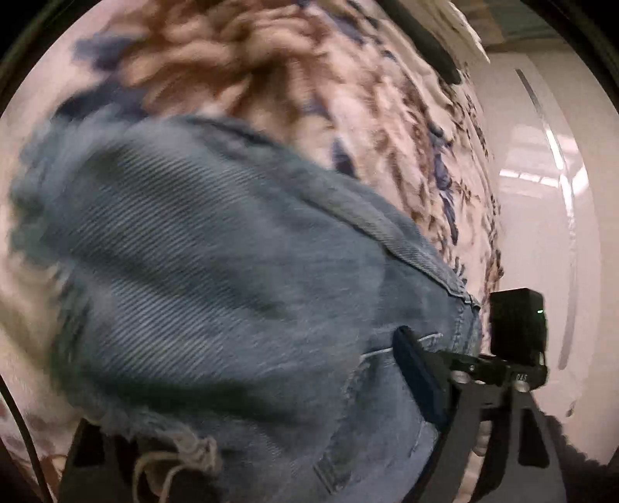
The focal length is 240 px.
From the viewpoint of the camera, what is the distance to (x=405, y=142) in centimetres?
18.7

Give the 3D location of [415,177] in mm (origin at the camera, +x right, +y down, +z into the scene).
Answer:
(98, -80, 197)

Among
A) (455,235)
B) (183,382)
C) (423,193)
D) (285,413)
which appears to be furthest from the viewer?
(455,235)

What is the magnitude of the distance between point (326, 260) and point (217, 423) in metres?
0.082

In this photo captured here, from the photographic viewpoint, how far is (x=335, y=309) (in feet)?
0.346

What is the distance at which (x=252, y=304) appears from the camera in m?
0.080

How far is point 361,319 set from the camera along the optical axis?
11.6 cm

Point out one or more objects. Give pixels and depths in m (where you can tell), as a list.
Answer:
- jeans (216,263): 0.071 m
- pale glossy floor (542,216)

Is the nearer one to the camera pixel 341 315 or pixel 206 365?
pixel 206 365

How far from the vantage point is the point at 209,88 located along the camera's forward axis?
0.270 ft

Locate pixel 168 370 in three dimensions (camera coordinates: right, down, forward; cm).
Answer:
(-4.4, 3.4, 5.9)

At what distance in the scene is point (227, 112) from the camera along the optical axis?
0.297ft

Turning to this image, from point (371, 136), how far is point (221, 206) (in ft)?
0.436

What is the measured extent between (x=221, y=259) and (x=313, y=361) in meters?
0.057

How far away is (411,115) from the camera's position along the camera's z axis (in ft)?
0.655

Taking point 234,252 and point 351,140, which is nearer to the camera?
point 234,252

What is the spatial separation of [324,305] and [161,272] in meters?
0.067

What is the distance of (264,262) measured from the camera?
82 mm
